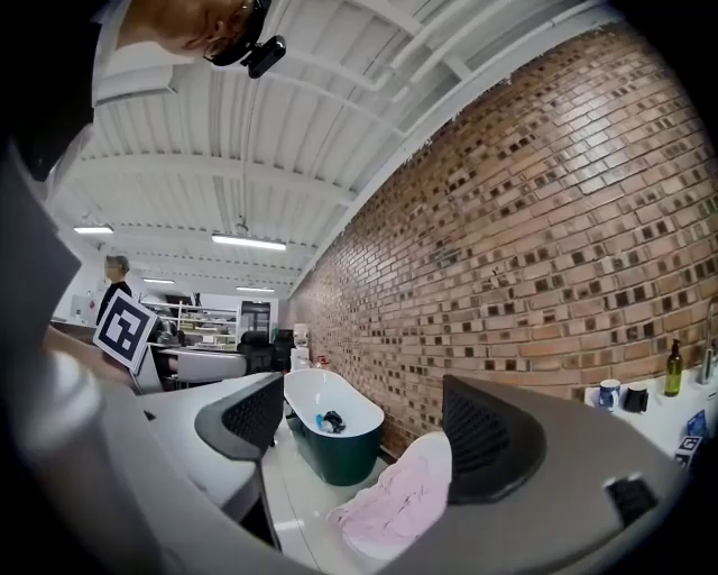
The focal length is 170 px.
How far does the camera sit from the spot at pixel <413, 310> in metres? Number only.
1.062
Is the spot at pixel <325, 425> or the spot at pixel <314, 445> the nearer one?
spot at pixel <314, 445>
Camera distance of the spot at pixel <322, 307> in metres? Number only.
2.608
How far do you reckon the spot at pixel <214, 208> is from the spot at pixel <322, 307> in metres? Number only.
2.318
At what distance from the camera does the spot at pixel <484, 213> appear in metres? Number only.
0.694
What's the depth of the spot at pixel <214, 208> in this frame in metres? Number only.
1.952
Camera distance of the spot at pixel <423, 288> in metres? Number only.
1.007
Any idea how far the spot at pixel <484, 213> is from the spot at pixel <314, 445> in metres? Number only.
1.659
